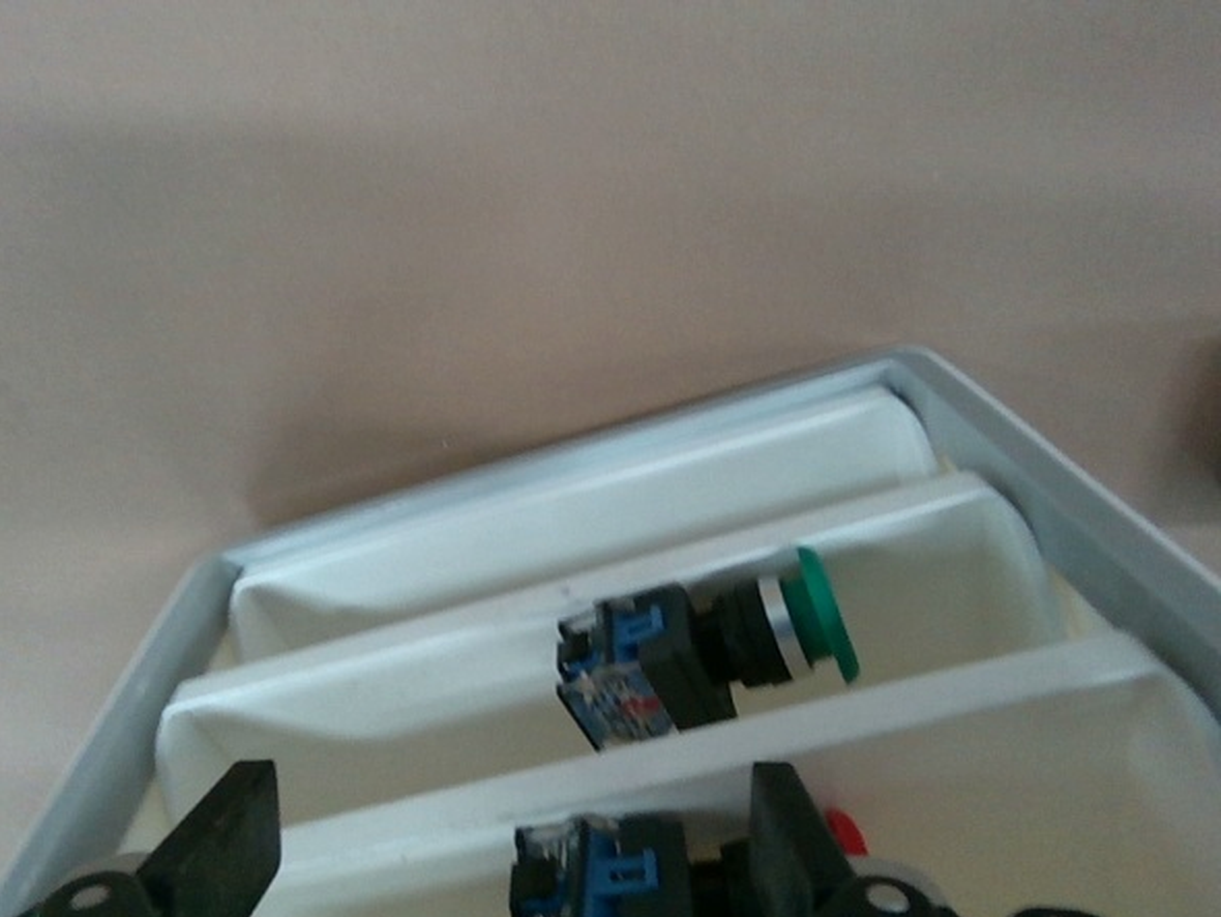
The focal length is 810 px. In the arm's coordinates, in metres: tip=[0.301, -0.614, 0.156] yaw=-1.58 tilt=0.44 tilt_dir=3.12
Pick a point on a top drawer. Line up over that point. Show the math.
Top drawer: at (580, 516)
Spot straight below the gripper: (528, 583)
Gap right in the picture ~ 0.016 m
Gap up in the picture ~ -0.015 m (measured parallel to the ground, though from here the point appears above the landing spot)
Picture right, in the arm's axes = (cos(yaw), sin(yaw)) = (cos(-1.58), sin(-1.58)) = (-0.009, -1.000)
Picture up, in the arm's axes = (-sin(yaw), cos(yaw)) = (1.000, -0.009)
Move = gap right * picture right + gap up * picture up = 0.016 * (-0.009, -1.000) + (-0.015) * (1.000, -0.009) = (-0.015, -0.016) m
New position = tip + move = (0.301, -0.614) + (-0.015, -0.016) = (0.286, -0.630) m
Distance to move = sqrt((-0.015)**2 + (-0.016)**2) = 0.022 m
Already lined up (within 0.02 m)? 0.022 >= 0.02, so no
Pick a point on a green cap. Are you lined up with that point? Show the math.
Green cap: at (810, 617)
Spot straight below the gripper: (528, 583)
Gap right in the picture ~ 0.073 m
Gap up in the picture ~ 0.006 m (measured parallel to the ground, though from here the point appears below the landing spot)
Picture right, in the arm's axes = (cos(yaw), sin(yaw)) = (cos(-1.58), sin(-1.58)) = (-0.009, -1.000)
Picture up, in the arm's axes = (-sin(yaw), cos(yaw)) = (1.000, -0.009)
Move = gap right * picture right + gap up * picture up = 0.073 * (-0.009, -1.000) + 0.006 * (1.000, -0.009) = (0.005, -0.073) m
New position = tip + move = (0.301, -0.614) + (0.005, -0.073) = (0.306, -0.687) m
Distance to move = sqrt(0.005**2 + (-0.073)**2) = 0.073 m
Lined up (within 0.02 m)? 0.073 >= 0.02, so no
